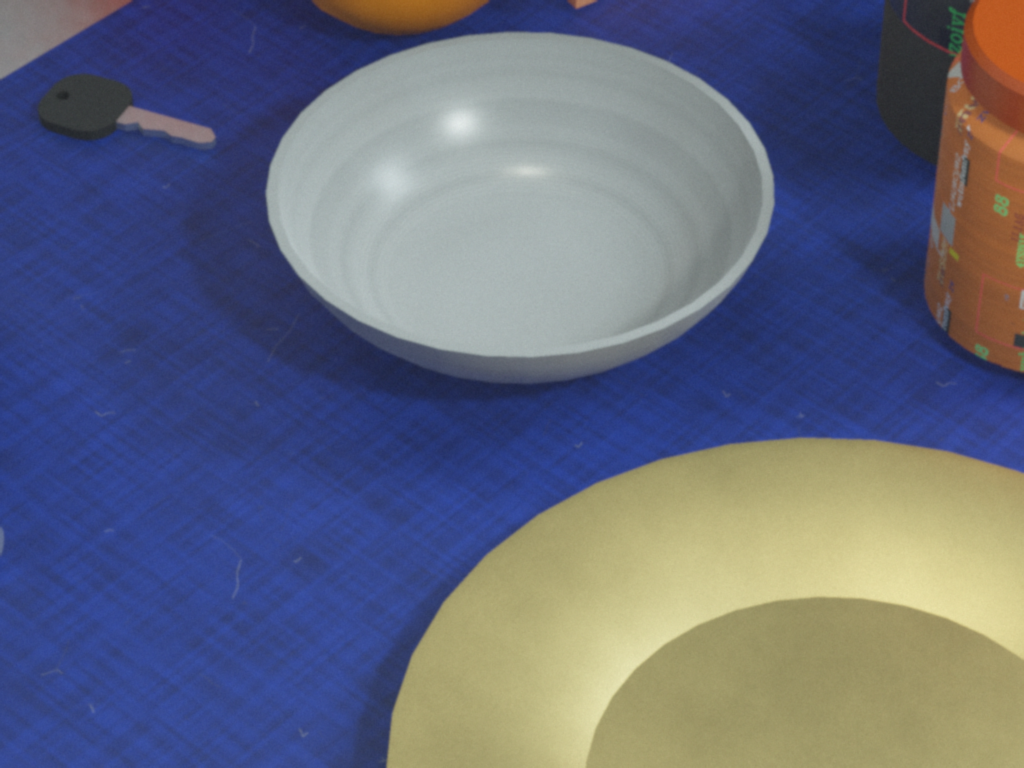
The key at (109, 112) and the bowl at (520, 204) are 0.13 meters apart.
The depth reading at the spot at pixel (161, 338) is 0.83 meters.
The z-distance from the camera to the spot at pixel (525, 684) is 0.72 meters.
